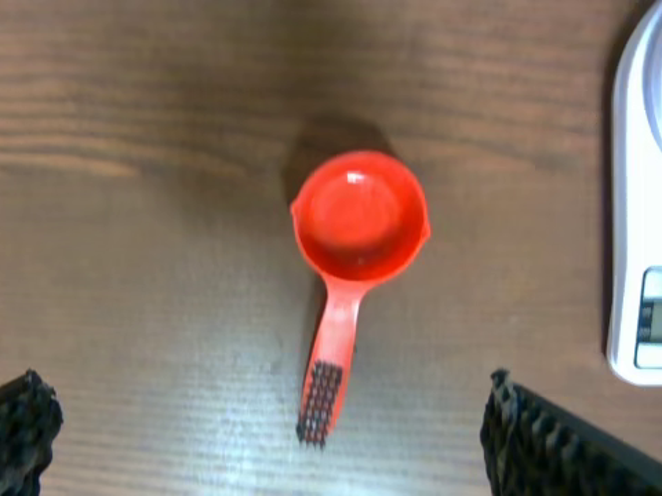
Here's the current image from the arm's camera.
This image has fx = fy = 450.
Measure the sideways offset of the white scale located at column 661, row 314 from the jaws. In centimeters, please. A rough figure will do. 20 centimetres to the right
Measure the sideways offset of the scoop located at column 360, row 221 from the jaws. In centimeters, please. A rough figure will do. 5 centimetres to the right
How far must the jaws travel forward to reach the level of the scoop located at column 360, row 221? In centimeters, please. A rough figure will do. approximately 15 centimetres
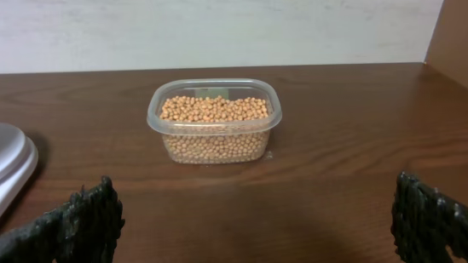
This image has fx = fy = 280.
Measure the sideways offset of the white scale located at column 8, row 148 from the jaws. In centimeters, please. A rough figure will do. 28 centimetres to the left
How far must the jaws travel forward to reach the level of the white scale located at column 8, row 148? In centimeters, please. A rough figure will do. approximately 19 centimetres
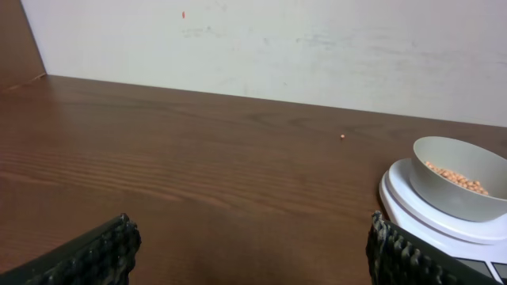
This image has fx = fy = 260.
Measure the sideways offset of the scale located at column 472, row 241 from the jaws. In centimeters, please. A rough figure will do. 23 centimetres to the right
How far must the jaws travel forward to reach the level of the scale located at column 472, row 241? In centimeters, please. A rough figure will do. approximately 13 centimetres
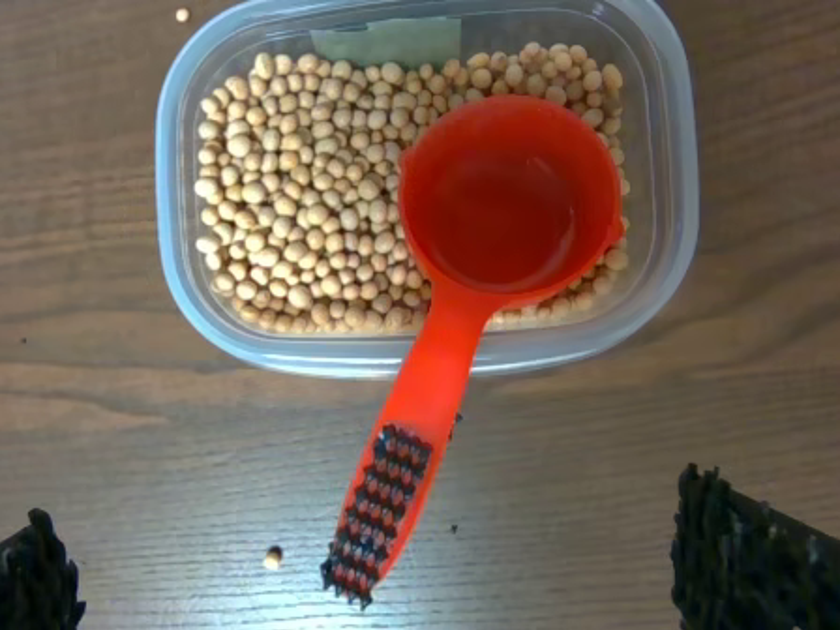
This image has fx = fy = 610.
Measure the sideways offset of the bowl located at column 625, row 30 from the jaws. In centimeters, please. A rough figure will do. 8 centimetres to the right
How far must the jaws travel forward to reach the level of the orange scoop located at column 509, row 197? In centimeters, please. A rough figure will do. approximately 12 centimetres
